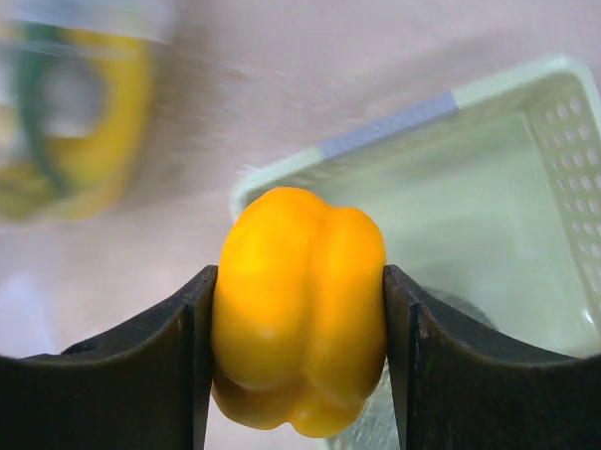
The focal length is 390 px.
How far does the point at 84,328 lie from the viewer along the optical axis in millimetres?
399

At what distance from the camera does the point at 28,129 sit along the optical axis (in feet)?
0.86

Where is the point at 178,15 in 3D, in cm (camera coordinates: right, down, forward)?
(-10.6, -18.2, 34.0)

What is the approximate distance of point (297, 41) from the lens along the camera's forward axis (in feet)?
1.04

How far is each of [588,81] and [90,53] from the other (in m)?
0.30

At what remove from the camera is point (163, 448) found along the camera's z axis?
8.6 cm

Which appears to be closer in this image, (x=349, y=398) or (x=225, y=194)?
(x=349, y=398)

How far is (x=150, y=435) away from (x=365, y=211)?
254mm

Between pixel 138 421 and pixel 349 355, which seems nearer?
pixel 138 421

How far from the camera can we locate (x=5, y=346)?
429 mm

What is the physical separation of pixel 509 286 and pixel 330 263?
8.79 inches

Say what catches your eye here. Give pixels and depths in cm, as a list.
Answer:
- orange-yellow bell pepper (300,308): 11.8 cm

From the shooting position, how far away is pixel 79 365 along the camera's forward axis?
0.06 metres

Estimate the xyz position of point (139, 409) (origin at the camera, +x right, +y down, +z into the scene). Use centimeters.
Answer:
(-3.0, 3.5, 7.3)

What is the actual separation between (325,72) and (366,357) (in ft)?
0.83

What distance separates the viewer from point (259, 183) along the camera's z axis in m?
0.25

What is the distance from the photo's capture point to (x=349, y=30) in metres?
0.30

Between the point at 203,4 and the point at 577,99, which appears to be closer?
the point at 577,99
